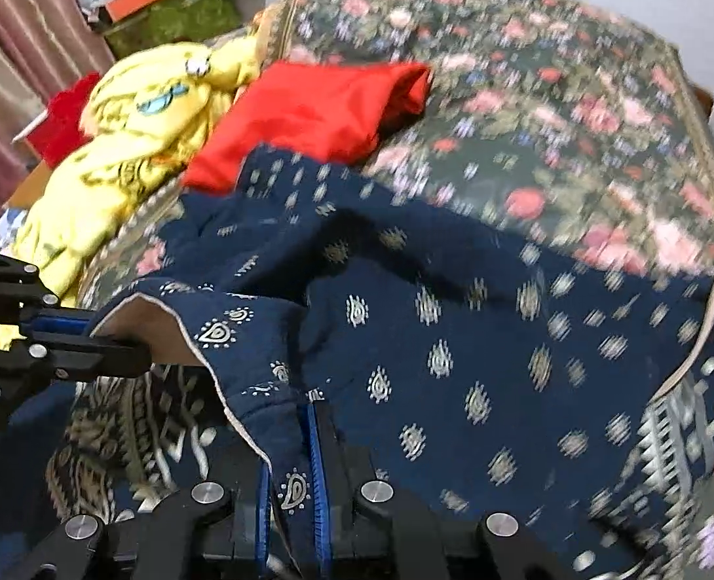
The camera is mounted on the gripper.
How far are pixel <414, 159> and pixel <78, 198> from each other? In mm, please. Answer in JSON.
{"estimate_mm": 412}
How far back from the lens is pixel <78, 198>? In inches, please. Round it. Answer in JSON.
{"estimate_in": 17}
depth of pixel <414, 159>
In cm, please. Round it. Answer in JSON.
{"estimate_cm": 32}
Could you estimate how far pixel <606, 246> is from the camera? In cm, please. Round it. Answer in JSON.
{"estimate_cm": 25}
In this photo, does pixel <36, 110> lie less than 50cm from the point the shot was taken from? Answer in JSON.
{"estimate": false}
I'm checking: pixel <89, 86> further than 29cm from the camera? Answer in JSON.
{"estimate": true}
